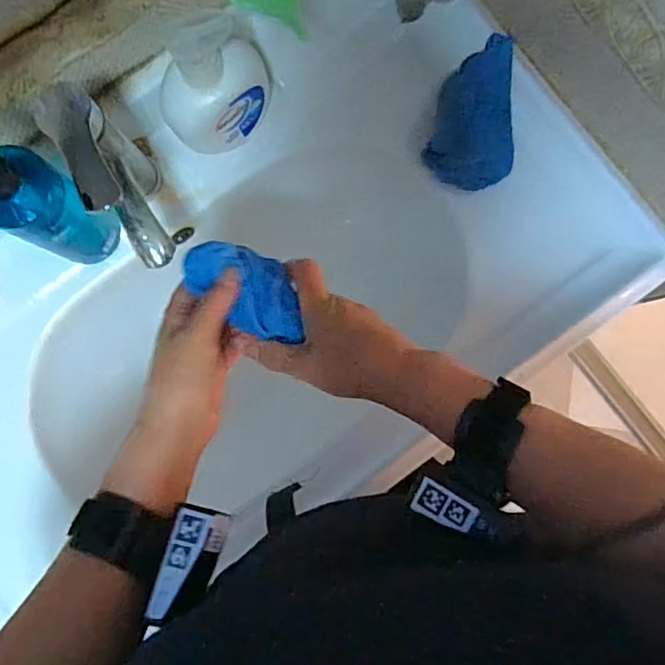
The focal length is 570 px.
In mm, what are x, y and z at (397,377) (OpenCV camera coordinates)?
(42, 29, 373)

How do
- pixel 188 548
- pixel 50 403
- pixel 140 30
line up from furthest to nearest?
pixel 50 403
pixel 140 30
pixel 188 548

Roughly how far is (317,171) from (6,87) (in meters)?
0.298

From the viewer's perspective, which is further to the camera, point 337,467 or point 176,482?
point 337,467

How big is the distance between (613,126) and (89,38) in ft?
1.649

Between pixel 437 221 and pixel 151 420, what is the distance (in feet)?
1.219

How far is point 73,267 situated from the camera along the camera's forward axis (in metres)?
0.610

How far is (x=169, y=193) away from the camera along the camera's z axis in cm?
61.0

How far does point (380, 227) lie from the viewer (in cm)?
62.5

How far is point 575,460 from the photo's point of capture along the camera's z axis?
1.108ft

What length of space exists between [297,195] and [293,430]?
25.5 centimetres

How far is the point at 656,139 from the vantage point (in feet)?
1.815

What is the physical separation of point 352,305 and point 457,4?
0.390 metres

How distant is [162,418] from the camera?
38.2 centimetres

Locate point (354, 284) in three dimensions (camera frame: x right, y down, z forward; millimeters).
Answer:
(24, -53, 633)

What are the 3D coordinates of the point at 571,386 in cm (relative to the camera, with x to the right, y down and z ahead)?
(56.4, 12.7, 134.9)

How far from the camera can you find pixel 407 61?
60.4 centimetres

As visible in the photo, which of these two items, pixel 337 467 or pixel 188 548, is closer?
pixel 188 548

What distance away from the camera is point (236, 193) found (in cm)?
61.6

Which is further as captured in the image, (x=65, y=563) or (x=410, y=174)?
(x=410, y=174)

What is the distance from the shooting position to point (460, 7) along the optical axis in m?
0.598

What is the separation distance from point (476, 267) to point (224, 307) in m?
0.295

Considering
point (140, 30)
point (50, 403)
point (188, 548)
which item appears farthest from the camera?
point (50, 403)
